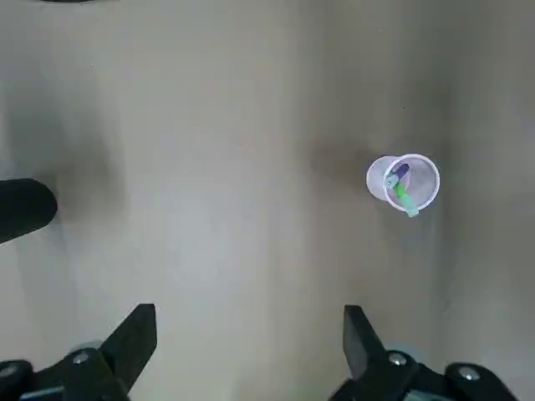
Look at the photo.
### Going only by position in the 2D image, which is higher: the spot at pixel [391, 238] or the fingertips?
In the 2D image, the spot at pixel [391, 238] appears higher than the fingertips.

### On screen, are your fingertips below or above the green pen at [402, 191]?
The fingertips appear below the green pen at [402, 191] in the picture.

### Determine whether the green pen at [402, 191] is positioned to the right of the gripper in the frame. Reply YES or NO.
YES.

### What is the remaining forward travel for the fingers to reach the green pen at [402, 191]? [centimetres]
Estimated 38.6 cm.

